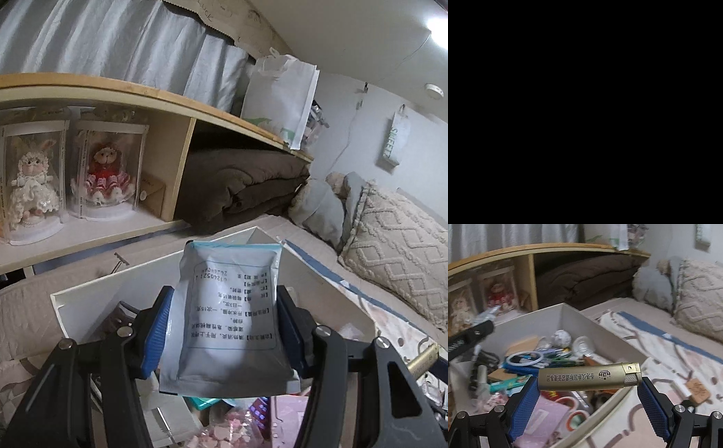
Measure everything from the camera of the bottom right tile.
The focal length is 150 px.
(1) Which one's further back, the gold lighter at x=589, y=377 or the cartoon-print sheet at x=695, y=366?
Solution: The cartoon-print sheet
(2) The spot at x=667, y=243 nearer to the lens than the spot at x=548, y=237?
Solution: No
(3) Is the camera closer to the spot at x=532, y=382 than to the spot at x=613, y=279?
Solution: Yes
(4) Need the farther of the spot at x=622, y=364 and the spot at x=490, y=393 from the camera.
Solution: The spot at x=490, y=393
(5) Camera-to-spot at x=513, y=384 range in m?
Solution: 0.216 meters
